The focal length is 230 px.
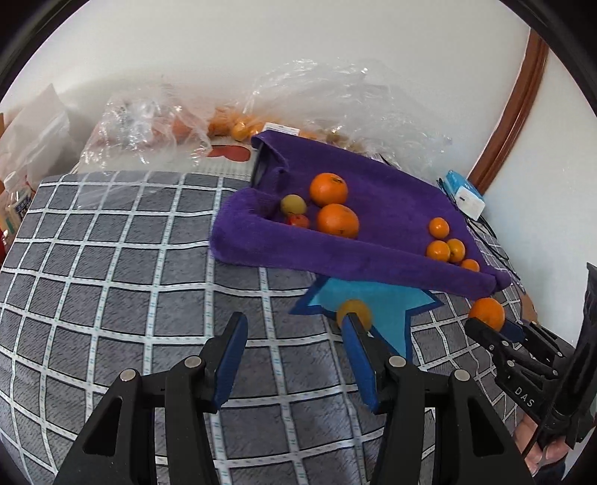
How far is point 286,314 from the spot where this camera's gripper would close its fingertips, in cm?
3.3

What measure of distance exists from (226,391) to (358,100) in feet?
1.555

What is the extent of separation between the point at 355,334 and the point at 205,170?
0.256 meters

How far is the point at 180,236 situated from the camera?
6.93 inches

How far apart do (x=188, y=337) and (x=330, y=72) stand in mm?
404

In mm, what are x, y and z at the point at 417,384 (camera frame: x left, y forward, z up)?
(-40, 59, -40)

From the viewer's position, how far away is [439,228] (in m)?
0.281

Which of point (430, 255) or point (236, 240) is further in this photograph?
point (430, 255)

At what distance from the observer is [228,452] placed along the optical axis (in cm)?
9.0

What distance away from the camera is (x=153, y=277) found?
147mm

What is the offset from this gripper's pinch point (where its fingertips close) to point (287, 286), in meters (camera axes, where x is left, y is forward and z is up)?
(0.006, 0.048, 0.014)

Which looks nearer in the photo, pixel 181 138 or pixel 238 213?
pixel 238 213

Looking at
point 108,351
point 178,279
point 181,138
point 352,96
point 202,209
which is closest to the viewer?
point 108,351

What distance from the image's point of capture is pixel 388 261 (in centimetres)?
18.9

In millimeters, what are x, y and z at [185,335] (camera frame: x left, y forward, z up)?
(69, 127, -48)

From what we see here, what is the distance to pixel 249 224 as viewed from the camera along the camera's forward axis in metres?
0.162

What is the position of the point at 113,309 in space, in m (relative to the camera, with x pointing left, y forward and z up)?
(0.126, 0.121, -0.035)

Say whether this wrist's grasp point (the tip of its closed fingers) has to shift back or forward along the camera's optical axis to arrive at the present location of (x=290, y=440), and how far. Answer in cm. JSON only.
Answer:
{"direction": "back", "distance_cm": 2.6}

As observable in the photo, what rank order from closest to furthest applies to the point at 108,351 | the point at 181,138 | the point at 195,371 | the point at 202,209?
the point at 195,371 < the point at 108,351 < the point at 202,209 < the point at 181,138

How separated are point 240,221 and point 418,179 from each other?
33.6 cm

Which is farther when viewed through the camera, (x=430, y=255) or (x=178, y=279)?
(x=430, y=255)

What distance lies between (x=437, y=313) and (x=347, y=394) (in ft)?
0.472

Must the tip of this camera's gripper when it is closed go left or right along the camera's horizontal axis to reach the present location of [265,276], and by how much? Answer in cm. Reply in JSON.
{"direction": "left", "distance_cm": 2.3}

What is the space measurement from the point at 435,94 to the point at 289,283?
559 millimetres

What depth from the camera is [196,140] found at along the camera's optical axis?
212 millimetres

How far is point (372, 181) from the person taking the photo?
0.337 metres

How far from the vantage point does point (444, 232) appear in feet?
0.918
